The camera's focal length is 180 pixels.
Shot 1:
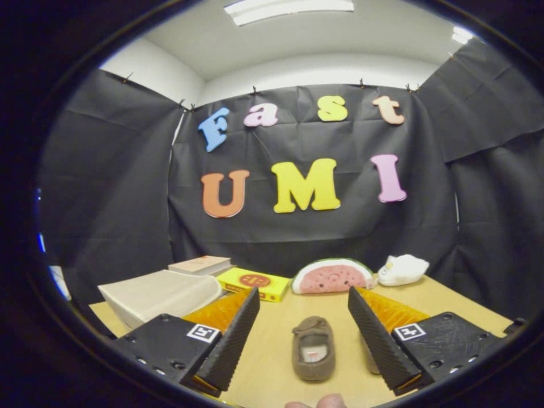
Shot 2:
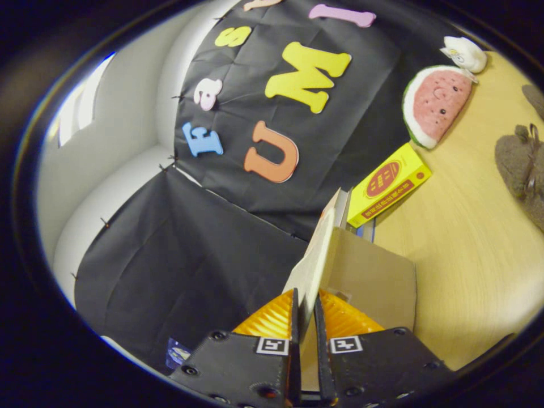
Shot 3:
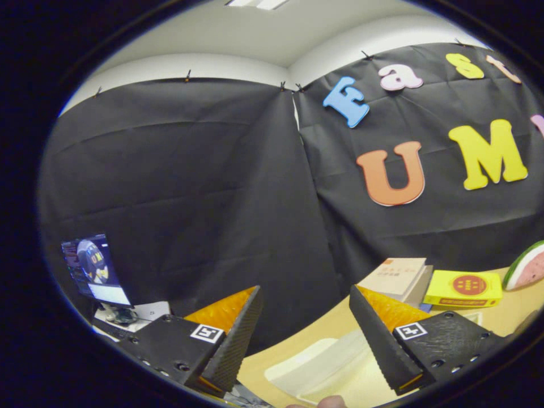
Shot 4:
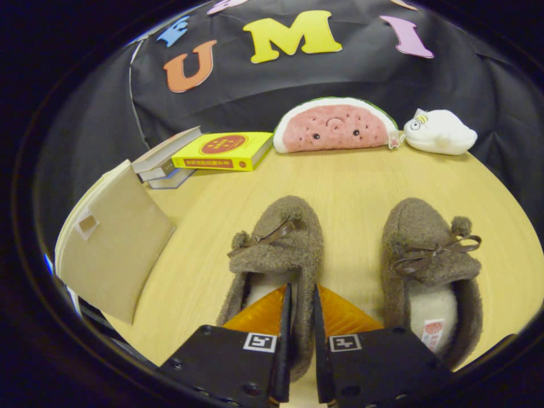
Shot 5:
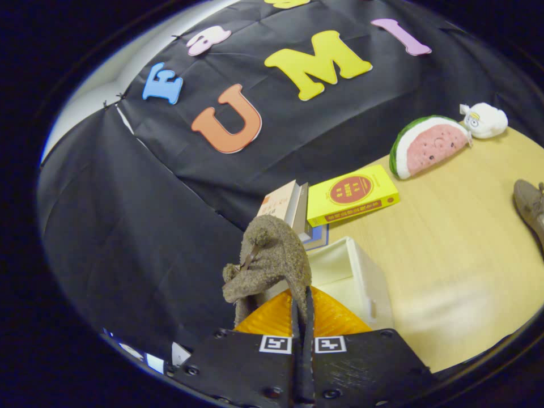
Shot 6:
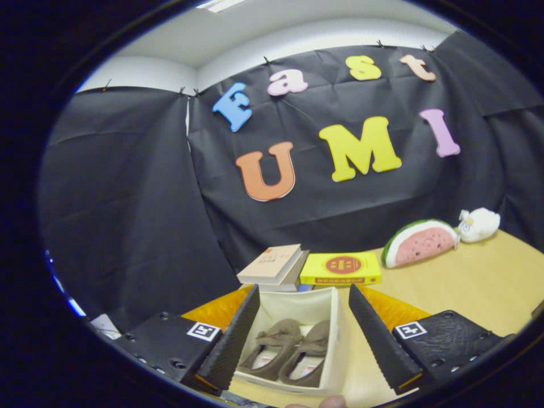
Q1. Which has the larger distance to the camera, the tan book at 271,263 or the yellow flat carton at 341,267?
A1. Farther: the tan book

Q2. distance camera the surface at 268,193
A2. Roughly 0.989 meters.

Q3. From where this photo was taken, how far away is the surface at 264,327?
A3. It's 0.350 meters away.

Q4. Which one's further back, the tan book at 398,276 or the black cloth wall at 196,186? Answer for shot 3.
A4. The black cloth wall is farther.

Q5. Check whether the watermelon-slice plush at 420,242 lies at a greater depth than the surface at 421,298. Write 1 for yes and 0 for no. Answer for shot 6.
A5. 1

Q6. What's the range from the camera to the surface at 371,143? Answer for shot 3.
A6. 0.780 meters from the camera.

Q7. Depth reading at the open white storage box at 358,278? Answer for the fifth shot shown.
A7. The open white storage box at 358,278 sits about 0.182 meters away.

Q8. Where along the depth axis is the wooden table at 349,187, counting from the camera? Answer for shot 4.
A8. Its depth is about 0.278 meters.

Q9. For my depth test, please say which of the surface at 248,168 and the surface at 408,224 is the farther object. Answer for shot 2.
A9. My answer is the surface at 248,168.

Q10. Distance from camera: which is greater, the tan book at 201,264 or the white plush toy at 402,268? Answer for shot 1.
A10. Probably the tan book.

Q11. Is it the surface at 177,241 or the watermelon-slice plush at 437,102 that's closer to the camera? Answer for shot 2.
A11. The nearer one is the watermelon-slice plush at 437,102.

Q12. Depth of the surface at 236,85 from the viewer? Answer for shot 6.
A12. About 0.948 meters from the camera.

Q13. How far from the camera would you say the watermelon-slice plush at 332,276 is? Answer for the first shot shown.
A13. Estimated at 0.561 meters.

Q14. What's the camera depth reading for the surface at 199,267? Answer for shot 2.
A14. 0.916 meters, roughly.

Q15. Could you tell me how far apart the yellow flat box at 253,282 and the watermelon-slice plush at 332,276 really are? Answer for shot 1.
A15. Straight line: 0.291 meters.

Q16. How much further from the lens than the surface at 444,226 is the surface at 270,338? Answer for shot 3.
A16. The surface at 270,338 sits 0.205 meters further back.

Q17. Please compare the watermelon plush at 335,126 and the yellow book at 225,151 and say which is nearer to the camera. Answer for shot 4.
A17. The watermelon plush is nearer.

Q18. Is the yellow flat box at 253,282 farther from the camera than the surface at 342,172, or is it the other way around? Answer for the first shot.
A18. My answer is the surface at 342,172.

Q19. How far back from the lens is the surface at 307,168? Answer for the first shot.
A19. It's 0.966 meters away.

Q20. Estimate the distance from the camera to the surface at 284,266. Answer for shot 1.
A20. That's 0.929 meters.

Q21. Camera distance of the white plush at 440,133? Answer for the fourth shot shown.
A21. Somewhere near 0.244 meters.

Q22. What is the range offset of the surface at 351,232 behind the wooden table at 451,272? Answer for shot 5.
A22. The surface at 351,232 is farther by 0.268 meters.

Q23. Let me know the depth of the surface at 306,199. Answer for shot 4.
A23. Its depth is about 0.278 meters.

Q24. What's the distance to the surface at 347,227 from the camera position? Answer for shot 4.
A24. Around 0.212 meters.

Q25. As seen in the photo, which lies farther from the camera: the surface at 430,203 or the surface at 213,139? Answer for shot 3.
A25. The more distant is the surface at 213,139.

